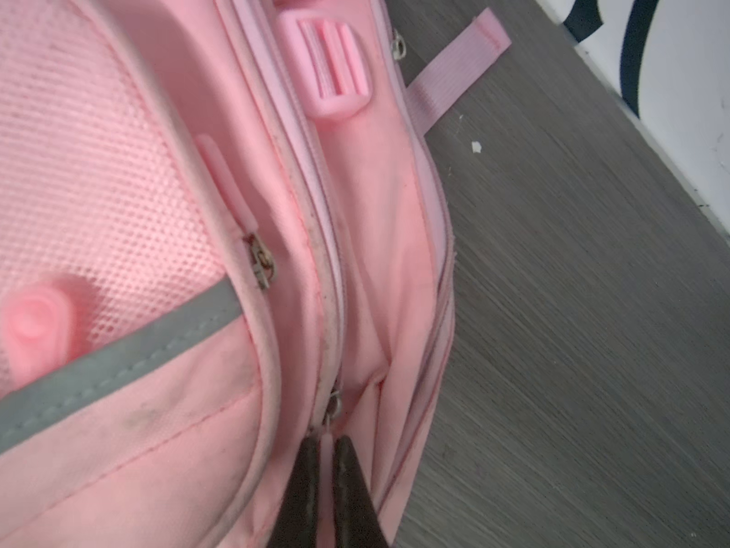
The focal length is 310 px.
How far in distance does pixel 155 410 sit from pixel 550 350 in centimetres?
22.7

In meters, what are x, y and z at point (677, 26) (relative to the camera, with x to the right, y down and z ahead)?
(0.225, -0.168, 0.250)

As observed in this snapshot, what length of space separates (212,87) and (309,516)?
0.100m

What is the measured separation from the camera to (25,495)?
6.0 centimetres

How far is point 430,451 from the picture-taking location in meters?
0.184

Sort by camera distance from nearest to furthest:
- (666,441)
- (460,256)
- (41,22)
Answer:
(41,22) < (460,256) < (666,441)

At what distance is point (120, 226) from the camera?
65 mm

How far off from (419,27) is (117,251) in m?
0.213

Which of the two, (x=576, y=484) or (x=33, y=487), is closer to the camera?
(x=33, y=487)

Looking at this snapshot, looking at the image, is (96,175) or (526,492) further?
(526,492)

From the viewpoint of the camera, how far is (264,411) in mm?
86

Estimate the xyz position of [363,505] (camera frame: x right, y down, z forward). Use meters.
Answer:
(-0.001, 0.049, 0.070)

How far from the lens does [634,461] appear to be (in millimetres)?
235

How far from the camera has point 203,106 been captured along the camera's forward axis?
3.00 inches

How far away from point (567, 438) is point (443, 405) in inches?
3.75

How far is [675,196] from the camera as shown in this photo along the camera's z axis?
0.878 feet

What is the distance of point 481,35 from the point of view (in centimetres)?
21.3
